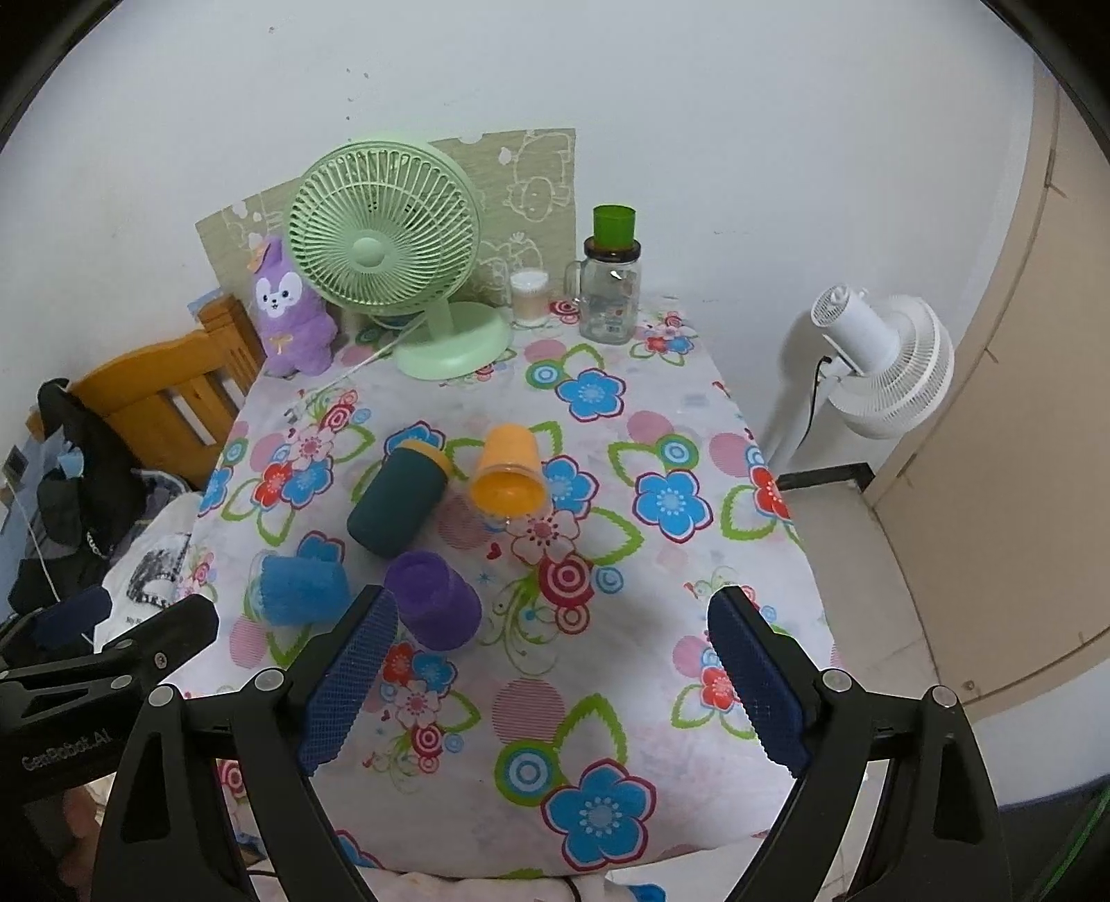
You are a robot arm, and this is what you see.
Query: In the camera image, is it false that the orange cup @ (506, 483) isn't on the purple plush toy's left? Format: JSON
Result: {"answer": "no"}
Query: Suppose the purple plush toy and the green fan were shifted, keeping their distances from the camera, so it looked straight through both. Which would be in front, the purple plush toy or the green fan? Format: JSON
Result: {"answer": "the green fan"}
Query: To centre the green fan in view, should the wrist camera pan right or left? Format: JSON
Result: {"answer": "left"}
Query: If the orange cup @ (506, 483) tows the purple plush toy behind it, which way is the pair heading in the image, left or right? Format: JSON
Result: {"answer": "right"}
